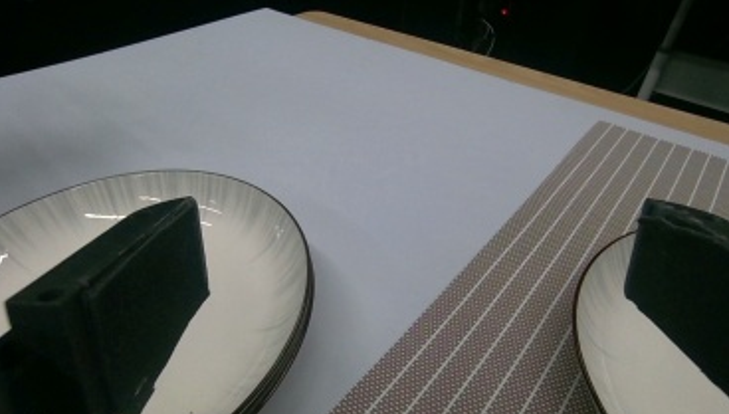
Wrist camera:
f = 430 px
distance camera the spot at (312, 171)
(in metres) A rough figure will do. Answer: Around 0.32m.
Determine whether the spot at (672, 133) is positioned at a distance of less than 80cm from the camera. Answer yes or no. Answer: Yes.
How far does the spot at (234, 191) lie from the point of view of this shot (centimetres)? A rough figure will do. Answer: It's about 25cm away.
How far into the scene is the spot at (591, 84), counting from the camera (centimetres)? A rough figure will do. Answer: Estimated at 161cm.
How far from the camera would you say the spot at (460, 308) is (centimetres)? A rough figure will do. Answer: About 23cm.
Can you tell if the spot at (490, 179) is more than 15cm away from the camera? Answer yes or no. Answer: Yes.
